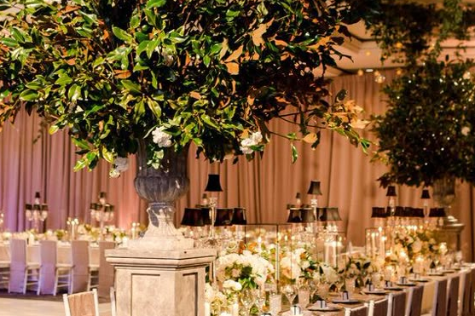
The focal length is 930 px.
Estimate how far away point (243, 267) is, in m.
5.852
